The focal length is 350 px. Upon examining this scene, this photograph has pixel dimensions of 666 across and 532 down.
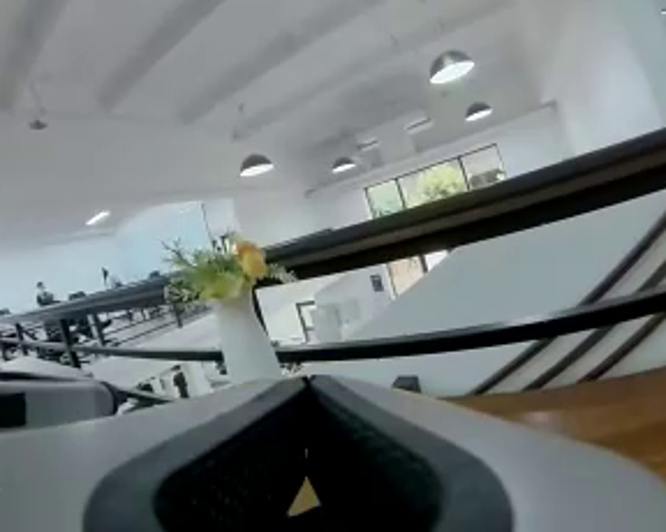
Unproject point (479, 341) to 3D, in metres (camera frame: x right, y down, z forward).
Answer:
(0.240, 0.127, 0.562)

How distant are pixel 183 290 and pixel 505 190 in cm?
56.4

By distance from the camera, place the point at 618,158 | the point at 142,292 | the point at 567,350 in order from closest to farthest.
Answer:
the point at 618,158 → the point at 142,292 → the point at 567,350

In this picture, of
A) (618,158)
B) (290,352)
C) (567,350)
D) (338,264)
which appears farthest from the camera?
(567,350)

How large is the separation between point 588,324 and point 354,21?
3986mm

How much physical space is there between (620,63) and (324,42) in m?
3.031

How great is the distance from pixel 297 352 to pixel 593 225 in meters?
1.641

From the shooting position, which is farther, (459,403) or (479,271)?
(479,271)

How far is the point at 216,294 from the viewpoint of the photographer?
0.561 m

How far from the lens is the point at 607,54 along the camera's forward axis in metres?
2.134

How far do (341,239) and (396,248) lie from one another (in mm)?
102

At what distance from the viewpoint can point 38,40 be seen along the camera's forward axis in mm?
2168

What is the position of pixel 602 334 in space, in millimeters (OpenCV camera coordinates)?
(1344, 382, 1551)

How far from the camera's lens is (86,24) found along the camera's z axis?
2.313 m

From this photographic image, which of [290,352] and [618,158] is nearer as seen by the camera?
[618,158]

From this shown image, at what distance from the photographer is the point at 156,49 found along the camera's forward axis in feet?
9.841

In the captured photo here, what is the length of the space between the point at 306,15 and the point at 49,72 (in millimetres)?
2861

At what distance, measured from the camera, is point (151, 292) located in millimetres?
969

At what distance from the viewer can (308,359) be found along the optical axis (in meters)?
0.738

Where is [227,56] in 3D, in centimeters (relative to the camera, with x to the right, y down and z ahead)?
(-120.9, -238.8, 345.9)

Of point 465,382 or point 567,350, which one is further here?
point 465,382

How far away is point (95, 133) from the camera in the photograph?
357.6 centimetres

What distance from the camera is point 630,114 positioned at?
2229 mm
